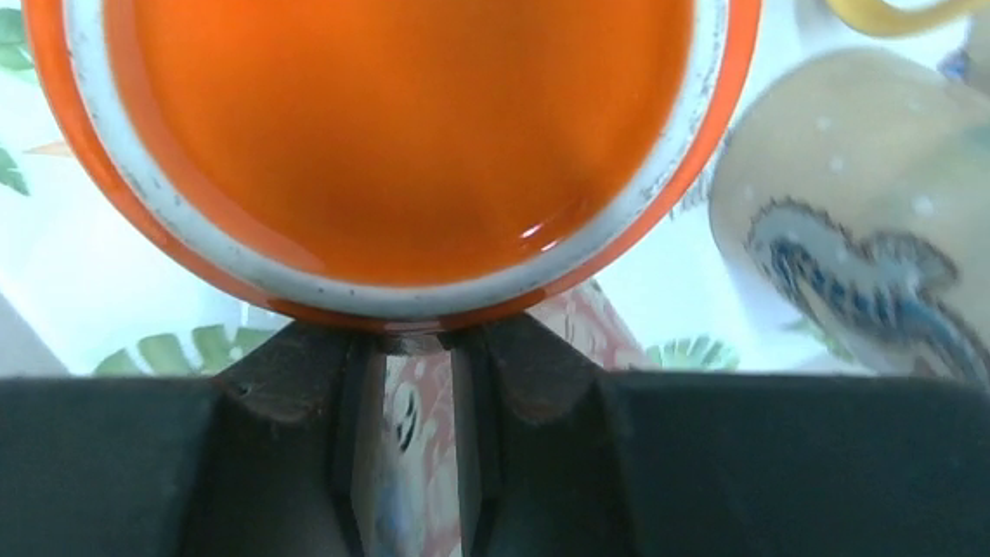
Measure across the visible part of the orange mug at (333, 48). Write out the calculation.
Physical size ≈ 8.2 cm
Edge pixels: (33, 48), (751, 48)
Apparent size = 751 − 33 = 718 px
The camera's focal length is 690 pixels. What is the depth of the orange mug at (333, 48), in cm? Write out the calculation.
Depth = focal length × physical size ÷ apparent size = 690 × 8.2 ÷ 718 = 7.9 cm
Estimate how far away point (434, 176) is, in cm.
8.2
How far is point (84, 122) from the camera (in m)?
0.075
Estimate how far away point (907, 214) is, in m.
0.180
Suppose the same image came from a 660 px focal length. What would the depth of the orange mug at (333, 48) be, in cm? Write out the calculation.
Depth = focal length × physical size ÷ apparent size = 660 × 8.2 ÷ 718 = 7.5 cm
